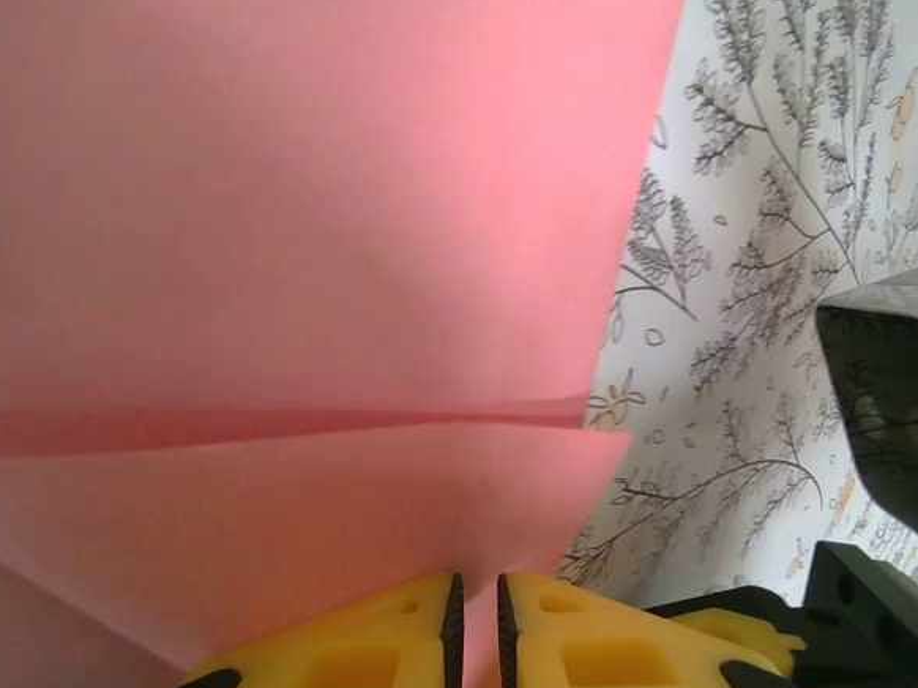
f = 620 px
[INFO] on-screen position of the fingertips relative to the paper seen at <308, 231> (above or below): below
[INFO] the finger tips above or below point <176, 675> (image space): above
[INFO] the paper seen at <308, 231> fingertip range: 2.4 inches
